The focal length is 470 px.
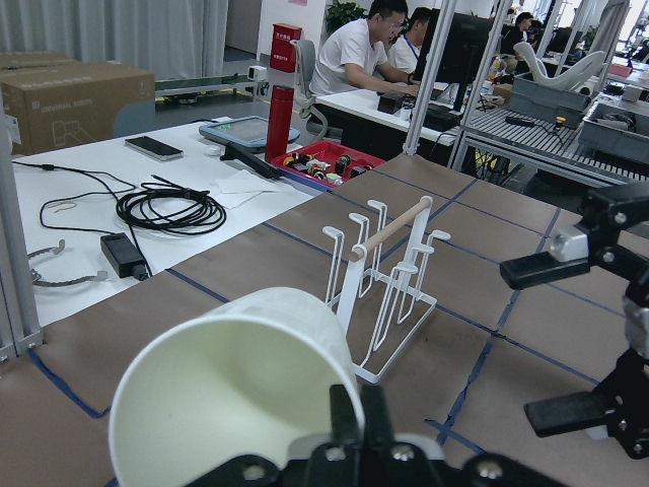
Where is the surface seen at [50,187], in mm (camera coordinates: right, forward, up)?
(-628, 1066, 132)

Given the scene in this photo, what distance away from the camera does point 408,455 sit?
112 millimetres

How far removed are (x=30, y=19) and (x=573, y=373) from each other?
374.5 centimetres

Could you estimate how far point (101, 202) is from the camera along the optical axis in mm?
1048

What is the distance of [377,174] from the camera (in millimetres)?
1291

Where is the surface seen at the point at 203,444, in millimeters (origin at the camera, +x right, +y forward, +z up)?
(-49, 188, -80)

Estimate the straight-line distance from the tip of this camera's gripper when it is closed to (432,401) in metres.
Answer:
0.487

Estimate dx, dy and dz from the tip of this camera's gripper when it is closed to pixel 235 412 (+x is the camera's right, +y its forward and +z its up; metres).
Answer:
(-0.052, 0.046, -0.016)

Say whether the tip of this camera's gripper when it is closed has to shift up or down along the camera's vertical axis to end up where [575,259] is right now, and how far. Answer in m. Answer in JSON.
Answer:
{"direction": "up", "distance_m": 0.051}

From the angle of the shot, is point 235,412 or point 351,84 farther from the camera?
point 351,84

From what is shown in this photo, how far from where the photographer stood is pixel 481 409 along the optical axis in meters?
0.611

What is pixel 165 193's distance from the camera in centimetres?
111.2

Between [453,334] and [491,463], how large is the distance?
65.8 centimetres

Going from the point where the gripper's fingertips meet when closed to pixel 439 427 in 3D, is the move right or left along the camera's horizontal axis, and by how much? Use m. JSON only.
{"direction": "right", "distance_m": 0.125}

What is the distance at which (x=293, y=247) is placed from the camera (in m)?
0.878

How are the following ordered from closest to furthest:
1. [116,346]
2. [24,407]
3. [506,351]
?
1. [24,407]
2. [116,346]
3. [506,351]

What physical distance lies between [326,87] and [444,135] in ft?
3.485

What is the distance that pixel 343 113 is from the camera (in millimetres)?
2264

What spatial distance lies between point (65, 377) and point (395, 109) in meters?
1.970

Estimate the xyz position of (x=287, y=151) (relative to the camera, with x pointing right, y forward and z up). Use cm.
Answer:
(-12.6, 150.3, 30.0)

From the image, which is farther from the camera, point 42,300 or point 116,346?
point 42,300

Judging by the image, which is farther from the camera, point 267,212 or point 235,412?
point 267,212

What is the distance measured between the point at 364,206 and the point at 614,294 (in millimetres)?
542

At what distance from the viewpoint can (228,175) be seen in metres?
1.293

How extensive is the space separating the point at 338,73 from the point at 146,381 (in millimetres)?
2770

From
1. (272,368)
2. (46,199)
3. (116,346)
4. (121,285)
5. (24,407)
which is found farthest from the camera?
(46,199)

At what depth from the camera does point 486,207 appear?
121.5 centimetres
